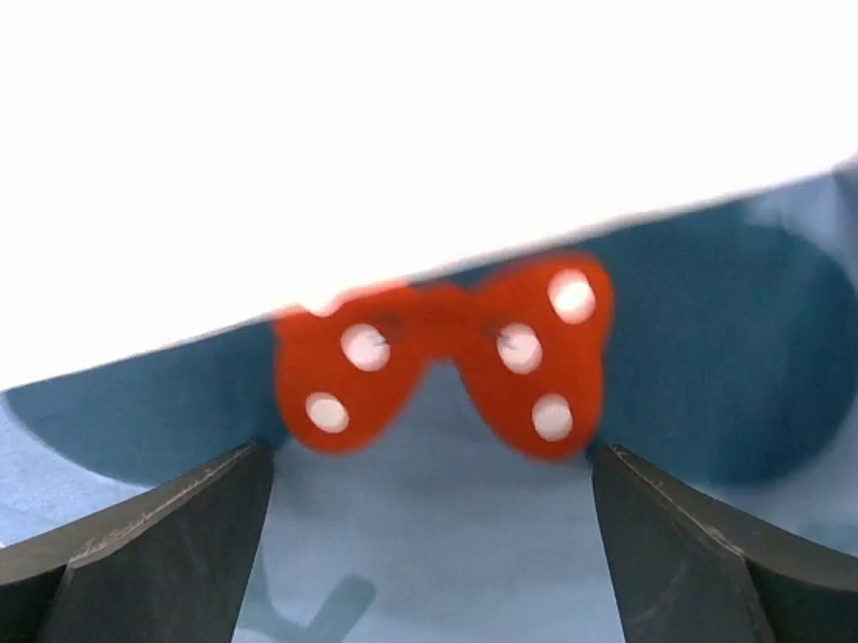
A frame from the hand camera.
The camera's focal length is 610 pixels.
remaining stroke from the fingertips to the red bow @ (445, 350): 0.4 inches
